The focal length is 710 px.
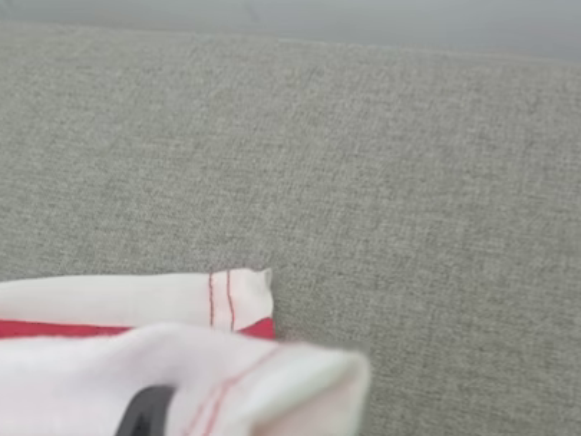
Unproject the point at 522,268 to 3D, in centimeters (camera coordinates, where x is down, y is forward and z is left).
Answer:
(1.4, 18.9, -5.8)

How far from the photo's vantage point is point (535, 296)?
0.603 feet

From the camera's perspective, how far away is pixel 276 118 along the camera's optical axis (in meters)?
0.234

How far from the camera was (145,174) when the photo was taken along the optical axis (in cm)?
22.7

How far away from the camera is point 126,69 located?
0.261 m

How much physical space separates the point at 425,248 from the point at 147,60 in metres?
0.127

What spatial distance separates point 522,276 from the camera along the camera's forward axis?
0.616ft

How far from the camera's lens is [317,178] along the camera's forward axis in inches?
8.50

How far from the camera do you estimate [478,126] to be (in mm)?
220

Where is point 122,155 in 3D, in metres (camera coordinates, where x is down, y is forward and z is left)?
(-0.021, 0.234, 0.055)

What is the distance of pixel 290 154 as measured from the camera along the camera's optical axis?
0.732ft

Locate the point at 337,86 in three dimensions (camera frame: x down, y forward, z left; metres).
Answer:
(-0.040, 0.239, -0.014)

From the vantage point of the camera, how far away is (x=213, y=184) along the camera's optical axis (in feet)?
0.722

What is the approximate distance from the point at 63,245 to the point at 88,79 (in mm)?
75
